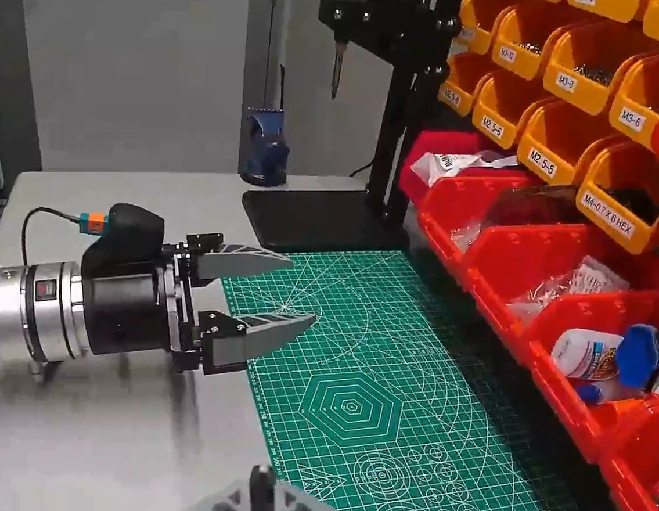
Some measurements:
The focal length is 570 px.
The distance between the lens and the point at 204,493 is 38.9 cm.
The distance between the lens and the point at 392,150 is 78.4 cm.
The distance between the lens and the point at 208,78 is 228.1 cm.
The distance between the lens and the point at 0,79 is 205.9 cm.
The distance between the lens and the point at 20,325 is 36.7 cm.
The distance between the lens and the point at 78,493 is 36.7 cm.
